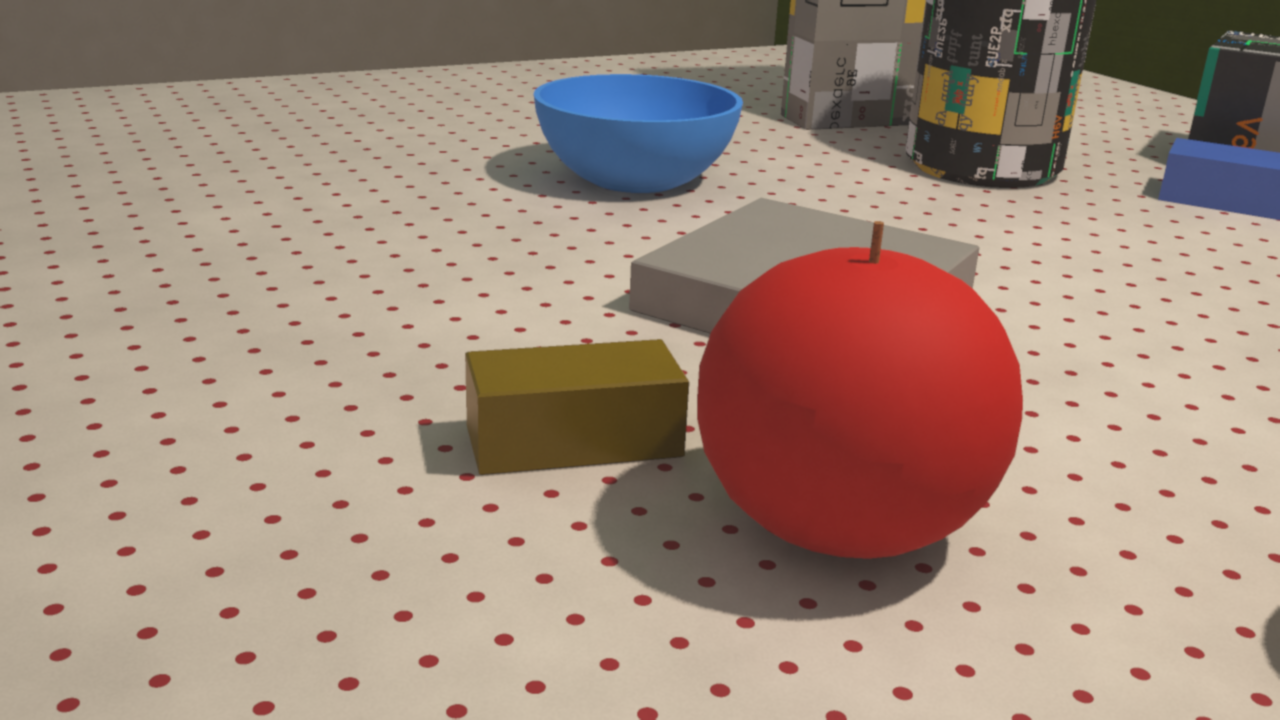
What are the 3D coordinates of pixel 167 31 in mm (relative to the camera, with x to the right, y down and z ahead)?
(-1069, -743, 2750)

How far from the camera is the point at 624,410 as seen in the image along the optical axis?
0.35 meters

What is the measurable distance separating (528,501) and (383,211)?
0.26 meters

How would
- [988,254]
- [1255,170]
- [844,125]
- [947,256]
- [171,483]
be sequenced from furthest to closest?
[844,125] → [1255,170] → [988,254] → [947,256] → [171,483]

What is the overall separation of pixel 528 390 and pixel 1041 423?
16.9 centimetres

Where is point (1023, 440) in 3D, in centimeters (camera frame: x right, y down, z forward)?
(12.0, 2.5, 38.1)

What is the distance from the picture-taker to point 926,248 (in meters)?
0.48

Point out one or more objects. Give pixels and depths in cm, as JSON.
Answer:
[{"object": "bowl", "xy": [636, 142], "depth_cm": 56.3}]

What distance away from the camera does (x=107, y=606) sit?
0.29 meters

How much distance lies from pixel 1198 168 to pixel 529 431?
428 mm

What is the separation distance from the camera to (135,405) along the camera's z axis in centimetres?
37.8

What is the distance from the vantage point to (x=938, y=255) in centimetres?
47.4

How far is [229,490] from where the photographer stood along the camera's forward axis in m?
0.34

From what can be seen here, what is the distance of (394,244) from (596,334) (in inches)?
4.92

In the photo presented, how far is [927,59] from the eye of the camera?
24.95 inches

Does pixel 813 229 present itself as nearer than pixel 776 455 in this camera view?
No

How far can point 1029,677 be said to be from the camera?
0.909ft

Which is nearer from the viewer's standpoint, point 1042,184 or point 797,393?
point 797,393
